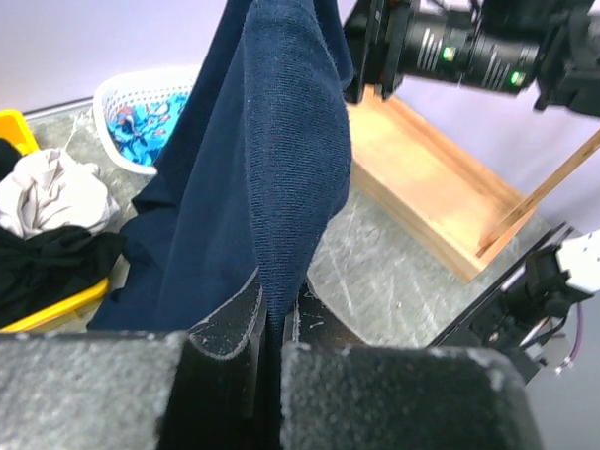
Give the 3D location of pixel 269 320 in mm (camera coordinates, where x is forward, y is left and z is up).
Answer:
(90, 7, -22)

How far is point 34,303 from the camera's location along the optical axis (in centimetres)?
45.9

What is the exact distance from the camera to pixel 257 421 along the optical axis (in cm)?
6.9

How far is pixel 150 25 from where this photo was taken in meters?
0.72

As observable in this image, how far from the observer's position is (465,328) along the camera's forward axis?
0.62 meters

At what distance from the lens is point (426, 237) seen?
685 mm

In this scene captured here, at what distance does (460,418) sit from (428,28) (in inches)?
13.49

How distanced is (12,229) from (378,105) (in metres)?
0.74

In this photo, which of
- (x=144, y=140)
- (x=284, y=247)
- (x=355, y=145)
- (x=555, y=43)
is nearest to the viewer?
(x=284, y=247)

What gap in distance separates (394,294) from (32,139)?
2.030 ft

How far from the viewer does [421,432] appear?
29 millimetres

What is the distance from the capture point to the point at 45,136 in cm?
67.7

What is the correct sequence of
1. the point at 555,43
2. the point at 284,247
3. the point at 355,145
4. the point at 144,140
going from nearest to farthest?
the point at 284,247 → the point at 555,43 → the point at 144,140 → the point at 355,145

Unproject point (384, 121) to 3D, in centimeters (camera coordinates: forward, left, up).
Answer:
(88.1, -19.3, 23.6)

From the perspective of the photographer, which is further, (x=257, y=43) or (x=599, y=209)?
(x=599, y=209)

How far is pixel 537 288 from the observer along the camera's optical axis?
0.56 metres

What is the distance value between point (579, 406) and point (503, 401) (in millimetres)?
730

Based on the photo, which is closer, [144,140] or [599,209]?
[144,140]

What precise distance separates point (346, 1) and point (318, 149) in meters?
1.00

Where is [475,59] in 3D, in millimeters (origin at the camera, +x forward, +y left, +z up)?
(309, -142, 133)

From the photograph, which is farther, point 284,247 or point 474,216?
point 474,216

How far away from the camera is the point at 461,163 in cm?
81.2

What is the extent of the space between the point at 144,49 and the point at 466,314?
76.3 cm
